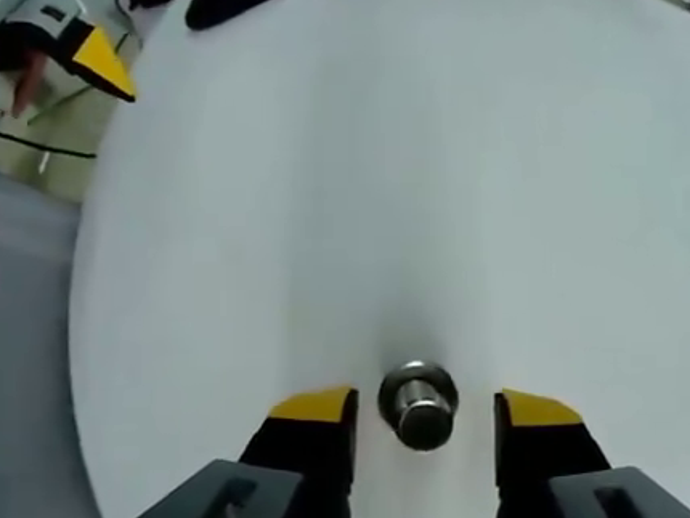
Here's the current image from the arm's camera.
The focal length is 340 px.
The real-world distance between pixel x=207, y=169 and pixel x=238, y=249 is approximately 62 mm.
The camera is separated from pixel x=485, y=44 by 200 mm.
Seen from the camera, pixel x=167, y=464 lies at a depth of 160 mm.
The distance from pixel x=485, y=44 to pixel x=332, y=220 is 175 mm.
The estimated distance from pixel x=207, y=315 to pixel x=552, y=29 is 332 mm.
